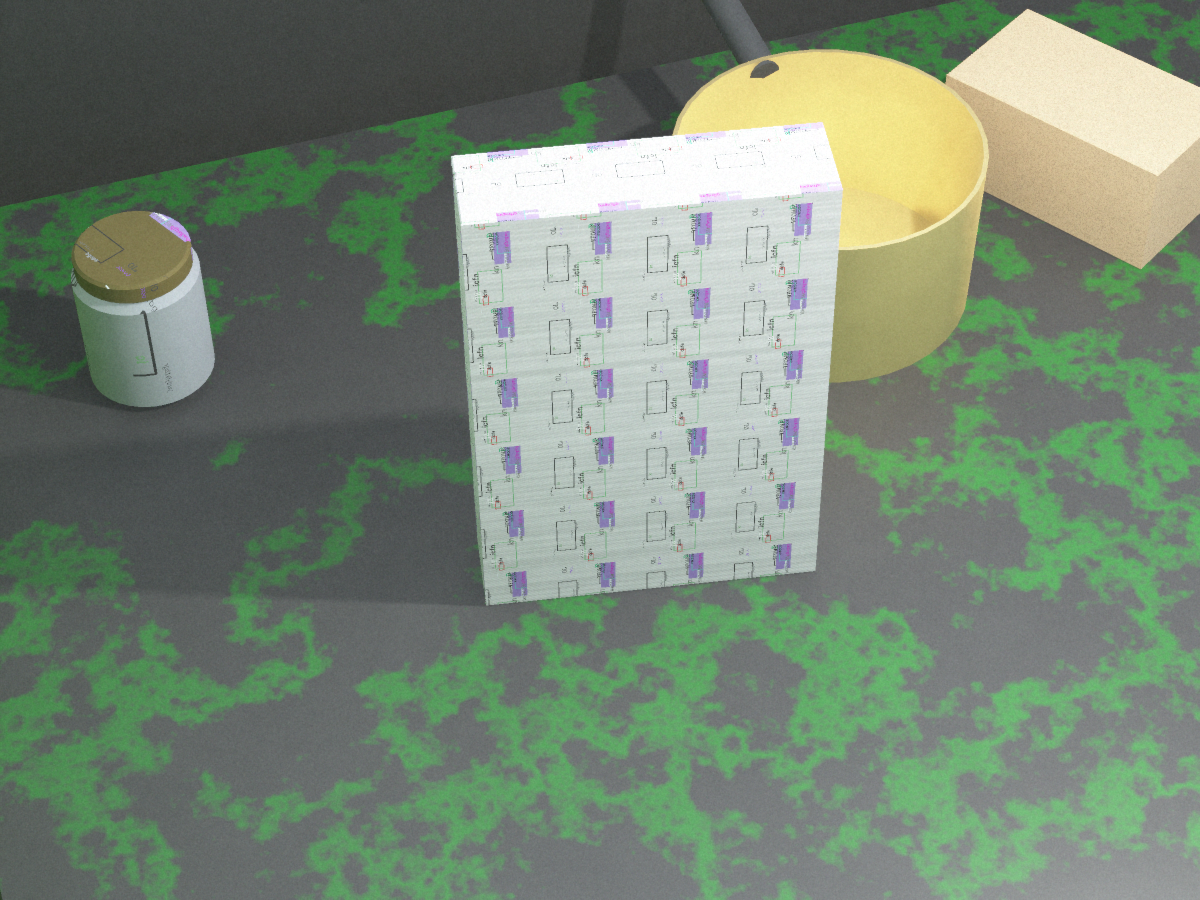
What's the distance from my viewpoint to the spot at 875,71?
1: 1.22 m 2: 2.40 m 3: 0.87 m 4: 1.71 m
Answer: 4
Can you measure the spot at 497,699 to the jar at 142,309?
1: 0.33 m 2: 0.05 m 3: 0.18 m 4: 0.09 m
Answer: 1
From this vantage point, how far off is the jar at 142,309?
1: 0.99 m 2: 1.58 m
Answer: 2
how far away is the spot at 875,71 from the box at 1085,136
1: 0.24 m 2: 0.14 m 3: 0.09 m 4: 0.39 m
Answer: 2
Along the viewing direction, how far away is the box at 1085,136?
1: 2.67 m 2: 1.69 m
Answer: 2
